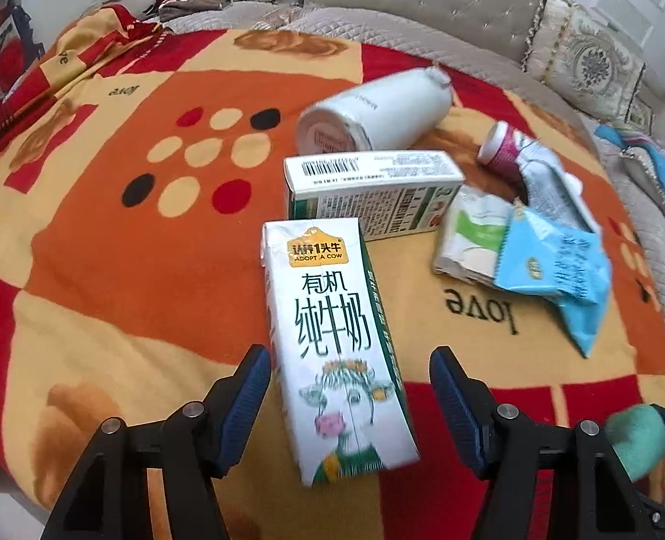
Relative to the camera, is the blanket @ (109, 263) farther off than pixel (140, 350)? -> yes
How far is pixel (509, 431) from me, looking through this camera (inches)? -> That's 2.4 inches.
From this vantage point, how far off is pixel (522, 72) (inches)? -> The camera is 36.3 inches from pixel (522, 72).
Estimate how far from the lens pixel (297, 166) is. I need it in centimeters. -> The camera is 14.8 centimeters from pixel (297, 166).
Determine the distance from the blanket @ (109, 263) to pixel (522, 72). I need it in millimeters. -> Straight line: 1514 millimeters.
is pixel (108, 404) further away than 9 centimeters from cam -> yes
